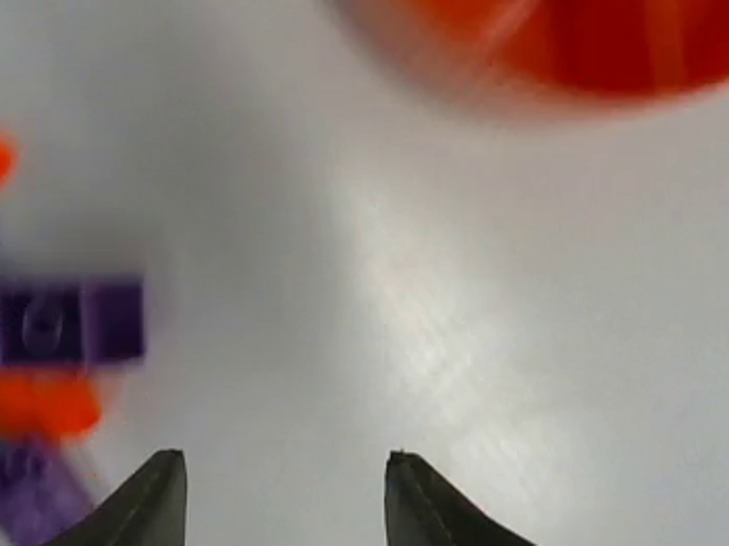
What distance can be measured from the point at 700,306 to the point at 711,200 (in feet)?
0.131

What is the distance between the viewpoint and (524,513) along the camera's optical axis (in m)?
0.324

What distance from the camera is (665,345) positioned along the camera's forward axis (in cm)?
32.3

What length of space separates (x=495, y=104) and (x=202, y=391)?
15.3cm

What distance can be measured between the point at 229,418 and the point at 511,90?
0.530 feet

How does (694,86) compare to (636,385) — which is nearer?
(694,86)

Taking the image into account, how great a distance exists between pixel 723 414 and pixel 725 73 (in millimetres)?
157

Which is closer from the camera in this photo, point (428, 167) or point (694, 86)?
point (694, 86)

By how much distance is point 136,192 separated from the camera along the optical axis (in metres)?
0.303

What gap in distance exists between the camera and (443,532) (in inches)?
3.95

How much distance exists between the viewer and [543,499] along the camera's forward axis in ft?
1.064

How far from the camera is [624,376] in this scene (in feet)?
1.059

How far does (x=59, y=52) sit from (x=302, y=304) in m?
0.128

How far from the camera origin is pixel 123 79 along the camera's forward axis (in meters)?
0.300

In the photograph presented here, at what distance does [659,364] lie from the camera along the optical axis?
0.323m

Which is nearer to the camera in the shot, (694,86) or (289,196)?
(694,86)

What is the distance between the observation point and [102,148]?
0.988ft

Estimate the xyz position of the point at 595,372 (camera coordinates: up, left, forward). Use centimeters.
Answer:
(-3.9, -8.9, 32.2)

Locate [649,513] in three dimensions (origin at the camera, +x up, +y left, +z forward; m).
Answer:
(-0.097, -0.114, 0.328)

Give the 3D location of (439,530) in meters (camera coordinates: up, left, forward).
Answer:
(-0.032, -0.009, 0.101)

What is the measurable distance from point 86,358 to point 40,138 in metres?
0.089
